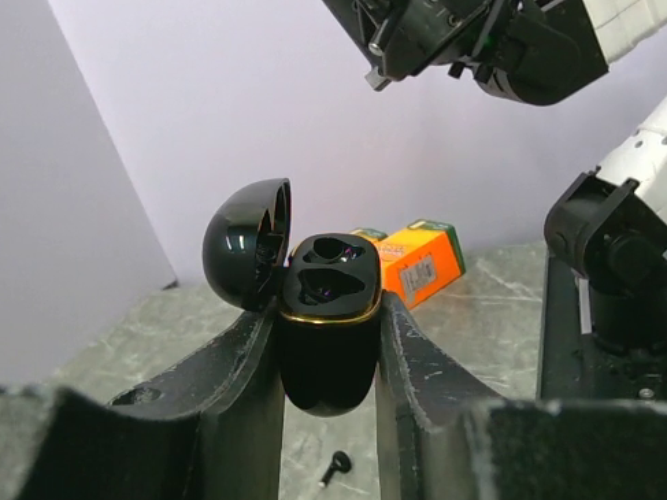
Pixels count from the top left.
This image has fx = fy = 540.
| depth to the spot at (515, 115) | 26.8 inches |
| the spot at (354, 99) range from camera | 29.5 inches |
| the spot at (173, 493) camera range | 2.2 inches |
| depth order the spot at (496, 360) vs the spot at (323, 159) - farther | the spot at (323, 159) |
| range to the spot at (243, 89) | 31.7 inches |
| Euclidean the spot at (314, 134)–the spot at (323, 159) | 1.6 inches |
| the spot at (243, 89) / the spot at (496, 360) distance | 21.3 inches |
